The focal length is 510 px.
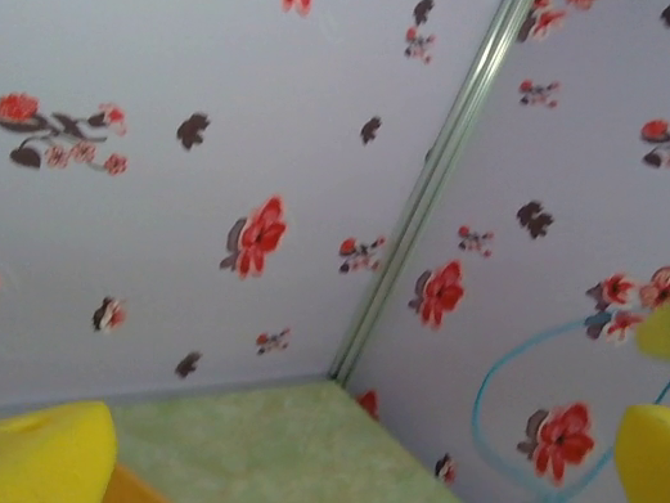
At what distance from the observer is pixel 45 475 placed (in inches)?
3.09

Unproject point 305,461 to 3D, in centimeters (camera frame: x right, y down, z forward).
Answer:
(-3.7, 26.3, 64.0)

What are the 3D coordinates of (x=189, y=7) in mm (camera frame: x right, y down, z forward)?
(-142, -240, 494)

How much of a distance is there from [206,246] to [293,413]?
0.275m

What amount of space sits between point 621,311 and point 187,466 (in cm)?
56.6

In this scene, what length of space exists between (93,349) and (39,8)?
35.7cm

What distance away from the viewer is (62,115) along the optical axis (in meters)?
0.466

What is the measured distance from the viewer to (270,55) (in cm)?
57.2

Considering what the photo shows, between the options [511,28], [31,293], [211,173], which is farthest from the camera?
[511,28]

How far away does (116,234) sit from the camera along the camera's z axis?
1.801 ft

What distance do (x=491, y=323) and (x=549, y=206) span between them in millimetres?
195

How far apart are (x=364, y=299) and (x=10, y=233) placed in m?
0.549

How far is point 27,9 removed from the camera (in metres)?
0.416

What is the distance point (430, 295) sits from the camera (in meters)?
0.838

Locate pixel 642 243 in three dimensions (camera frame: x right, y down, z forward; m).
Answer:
(0.403, -0.010, 0.640)

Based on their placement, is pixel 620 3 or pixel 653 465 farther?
pixel 620 3

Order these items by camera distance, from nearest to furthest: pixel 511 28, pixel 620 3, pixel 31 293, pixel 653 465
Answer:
pixel 653 465, pixel 31 293, pixel 620 3, pixel 511 28

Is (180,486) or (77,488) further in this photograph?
(180,486)

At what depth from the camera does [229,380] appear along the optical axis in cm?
75.7

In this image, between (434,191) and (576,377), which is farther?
(434,191)

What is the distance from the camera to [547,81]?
0.746 m

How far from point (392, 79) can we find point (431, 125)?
0.129 meters

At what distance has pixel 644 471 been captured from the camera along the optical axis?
8.4 cm
